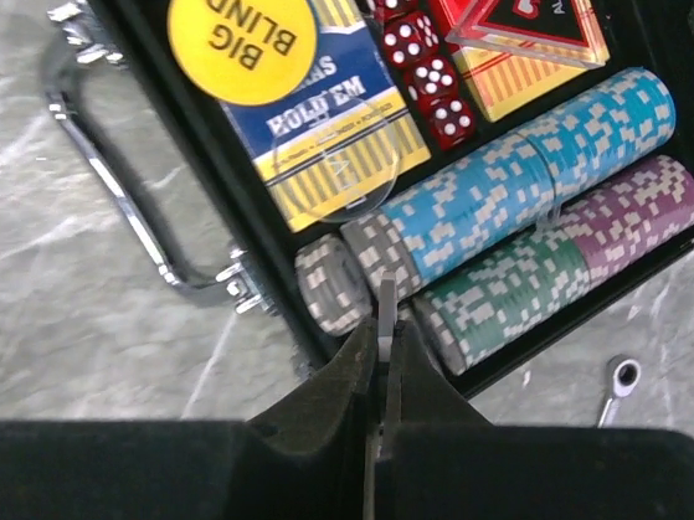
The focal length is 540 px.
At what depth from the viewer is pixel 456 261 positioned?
0.726 ft

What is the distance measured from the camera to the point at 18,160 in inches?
8.93

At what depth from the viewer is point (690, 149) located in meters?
0.23

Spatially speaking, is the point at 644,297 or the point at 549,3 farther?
the point at 644,297

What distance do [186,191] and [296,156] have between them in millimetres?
55

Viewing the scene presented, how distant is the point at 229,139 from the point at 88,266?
8.4 centimetres

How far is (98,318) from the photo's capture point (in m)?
0.24

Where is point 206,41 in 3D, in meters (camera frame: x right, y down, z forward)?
(-0.048, -0.076, 0.195)

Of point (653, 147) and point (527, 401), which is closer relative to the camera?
point (653, 147)

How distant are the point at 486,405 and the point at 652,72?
0.18 meters

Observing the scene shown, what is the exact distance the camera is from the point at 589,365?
291 millimetres

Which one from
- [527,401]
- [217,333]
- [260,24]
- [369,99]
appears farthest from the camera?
[527,401]

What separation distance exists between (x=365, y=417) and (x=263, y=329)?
0.18 metres

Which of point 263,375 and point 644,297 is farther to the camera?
point 644,297

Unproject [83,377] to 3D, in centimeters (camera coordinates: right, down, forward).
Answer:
(-11.2, 5.1, 24.4)

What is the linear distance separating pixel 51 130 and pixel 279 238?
101 mm

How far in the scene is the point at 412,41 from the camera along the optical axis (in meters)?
0.22

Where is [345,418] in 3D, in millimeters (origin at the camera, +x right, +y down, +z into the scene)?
(0, 23, 80)

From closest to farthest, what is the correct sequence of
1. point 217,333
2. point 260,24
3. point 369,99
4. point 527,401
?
point 260,24, point 369,99, point 217,333, point 527,401

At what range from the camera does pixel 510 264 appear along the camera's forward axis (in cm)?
22.8

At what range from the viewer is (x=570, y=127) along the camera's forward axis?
0.22 metres

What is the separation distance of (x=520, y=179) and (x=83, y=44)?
0.17 metres

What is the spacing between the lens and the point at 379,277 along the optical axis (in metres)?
0.21
